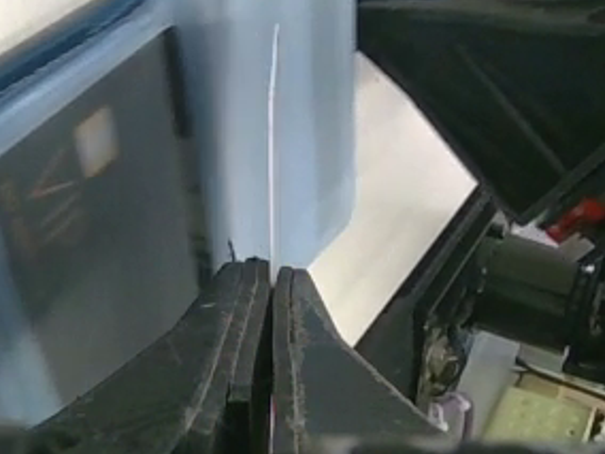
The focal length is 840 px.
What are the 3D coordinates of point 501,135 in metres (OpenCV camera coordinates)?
(0.056, -0.026, 0.236)

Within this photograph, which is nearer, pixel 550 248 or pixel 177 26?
pixel 177 26

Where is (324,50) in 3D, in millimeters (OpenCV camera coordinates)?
(6, -46, 215)

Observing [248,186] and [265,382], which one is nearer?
[265,382]

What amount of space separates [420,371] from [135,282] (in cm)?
29.7

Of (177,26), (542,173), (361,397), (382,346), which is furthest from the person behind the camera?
(382,346)

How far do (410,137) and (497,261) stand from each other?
17.6 cm

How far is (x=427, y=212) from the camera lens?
15.81 inches

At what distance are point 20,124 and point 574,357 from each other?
40.3 centimetres

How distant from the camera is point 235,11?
0.171 meters

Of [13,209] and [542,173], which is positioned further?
[542,173]

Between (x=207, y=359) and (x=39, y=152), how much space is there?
62 mm

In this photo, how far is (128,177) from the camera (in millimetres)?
165

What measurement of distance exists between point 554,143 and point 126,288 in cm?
12.3

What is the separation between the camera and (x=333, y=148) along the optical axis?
0.236 metres

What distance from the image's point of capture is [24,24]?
0.138 m

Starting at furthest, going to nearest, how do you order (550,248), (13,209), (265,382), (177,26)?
1. (550,248)
2. (177,26)
3. (13,209)
4. (265,382)

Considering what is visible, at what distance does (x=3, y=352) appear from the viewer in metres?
0.144

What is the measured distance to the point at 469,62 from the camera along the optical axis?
230mm

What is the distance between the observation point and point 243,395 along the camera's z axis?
3.55 inches

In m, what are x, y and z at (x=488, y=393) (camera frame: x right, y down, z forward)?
(0.165, 0.147, 0.746)

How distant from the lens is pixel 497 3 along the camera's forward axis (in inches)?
8.75

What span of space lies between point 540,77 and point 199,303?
137 mm
